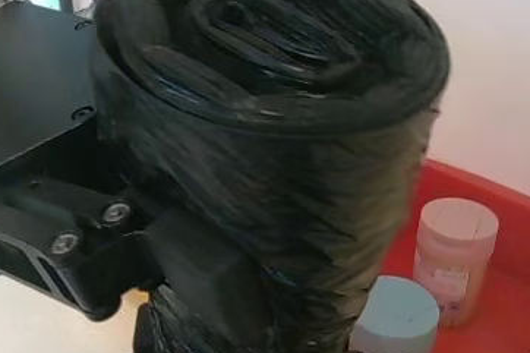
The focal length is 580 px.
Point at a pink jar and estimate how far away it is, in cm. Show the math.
Position in the image: (456, 239)
Edge pixels: (439, 322), (464, 200)
Apparent size = sqrt((464 - 439)^2 + (322 - 200)^2) = 125 px
Actual size: about 8.7 cm
Distance from the camera = focal length * actual size / apparent size = 580 * 8.7 / 125 = 40.4 cm
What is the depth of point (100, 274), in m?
0.097
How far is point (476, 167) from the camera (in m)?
0.456
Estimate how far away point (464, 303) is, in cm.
39.4
